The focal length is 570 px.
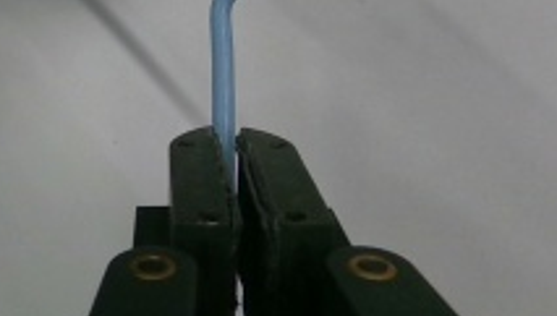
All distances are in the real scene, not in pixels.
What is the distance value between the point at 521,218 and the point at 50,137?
0.13 meters

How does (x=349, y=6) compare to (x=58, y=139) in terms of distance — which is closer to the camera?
(x=58, y=139)

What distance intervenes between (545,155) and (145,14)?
0.12 metres

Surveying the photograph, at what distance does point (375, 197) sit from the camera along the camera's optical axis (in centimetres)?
15.7

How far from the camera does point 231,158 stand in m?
0.10

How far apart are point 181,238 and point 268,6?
0.369 feet

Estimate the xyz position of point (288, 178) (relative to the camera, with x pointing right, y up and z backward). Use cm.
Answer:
(0.1, -0.3, -8.7)

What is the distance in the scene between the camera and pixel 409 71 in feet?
0.56

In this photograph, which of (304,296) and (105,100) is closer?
(304,296)

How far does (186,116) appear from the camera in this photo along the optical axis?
157 millimetres

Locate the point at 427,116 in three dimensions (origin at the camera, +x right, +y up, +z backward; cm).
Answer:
(4.0, 1.2, -16.6)

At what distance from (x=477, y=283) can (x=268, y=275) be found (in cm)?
9.3

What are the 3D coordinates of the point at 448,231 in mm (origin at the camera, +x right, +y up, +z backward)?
(43, -19, -157)

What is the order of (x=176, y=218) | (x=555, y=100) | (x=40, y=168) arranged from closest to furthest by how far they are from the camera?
(x=176, y=218), (x=40, y=168), (x=555, y=100)

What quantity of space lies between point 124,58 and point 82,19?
0.02 metres

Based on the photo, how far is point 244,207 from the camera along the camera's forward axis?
9.1 cm

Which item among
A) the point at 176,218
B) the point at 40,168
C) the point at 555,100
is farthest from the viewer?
the point at 555,100

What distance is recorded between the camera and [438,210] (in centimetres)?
15.8

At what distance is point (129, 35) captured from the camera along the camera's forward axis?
161 millimetres

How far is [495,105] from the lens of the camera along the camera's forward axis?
16.9 centimetres

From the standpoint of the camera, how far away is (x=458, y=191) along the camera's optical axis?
6.31 inches

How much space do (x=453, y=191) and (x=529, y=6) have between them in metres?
0.06
